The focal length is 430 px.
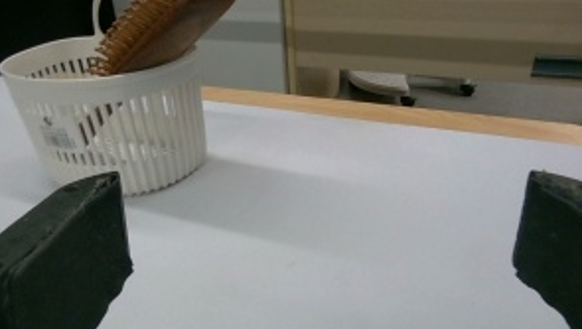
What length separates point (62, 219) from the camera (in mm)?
70

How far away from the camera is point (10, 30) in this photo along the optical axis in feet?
4.641

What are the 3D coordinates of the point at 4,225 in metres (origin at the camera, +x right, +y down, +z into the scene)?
(-0.214, 0.046, 0.315)

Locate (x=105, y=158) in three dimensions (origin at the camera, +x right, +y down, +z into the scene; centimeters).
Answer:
(-13.8, -0.4, 31.5)

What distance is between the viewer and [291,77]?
1602 mm

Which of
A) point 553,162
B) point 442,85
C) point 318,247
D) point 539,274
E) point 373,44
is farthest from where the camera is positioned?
point 442,85

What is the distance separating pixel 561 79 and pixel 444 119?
1048 mm

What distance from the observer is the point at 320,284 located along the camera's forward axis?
250mm

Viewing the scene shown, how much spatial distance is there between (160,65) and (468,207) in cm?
24.1

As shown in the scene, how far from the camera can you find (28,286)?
0.061m

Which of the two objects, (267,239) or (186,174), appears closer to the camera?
(267,239)

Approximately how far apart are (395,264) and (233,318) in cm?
10.1

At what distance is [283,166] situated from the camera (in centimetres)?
37.1

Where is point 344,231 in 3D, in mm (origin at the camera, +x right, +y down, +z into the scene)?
(36, 45, 290)

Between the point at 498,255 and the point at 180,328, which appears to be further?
the point at 498,255

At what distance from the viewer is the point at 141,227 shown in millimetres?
306

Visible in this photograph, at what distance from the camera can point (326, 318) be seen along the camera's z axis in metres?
0.228

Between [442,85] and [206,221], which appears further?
[442,85]

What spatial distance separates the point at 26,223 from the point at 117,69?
0.247 meters

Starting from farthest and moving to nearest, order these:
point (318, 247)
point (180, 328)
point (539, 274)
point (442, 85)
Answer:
point (442, 85) > point (318, 247) > point (180, 328) > point (539, 274)

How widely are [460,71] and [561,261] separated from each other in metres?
1.456

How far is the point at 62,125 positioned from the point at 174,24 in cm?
11.5

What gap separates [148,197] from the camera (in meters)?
0.339
